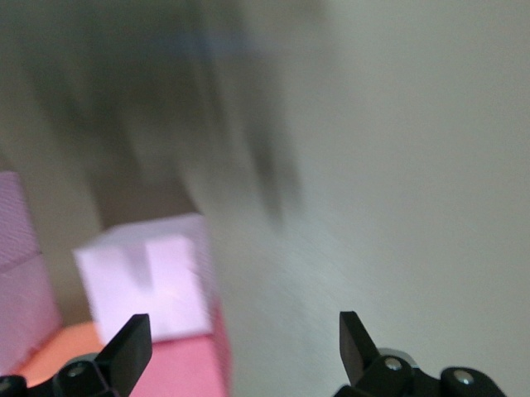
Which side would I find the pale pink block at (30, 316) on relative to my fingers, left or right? left
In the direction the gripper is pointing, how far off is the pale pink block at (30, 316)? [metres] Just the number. 0.06
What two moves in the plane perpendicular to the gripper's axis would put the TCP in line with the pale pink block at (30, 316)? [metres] 0.15 left, 0.03 down
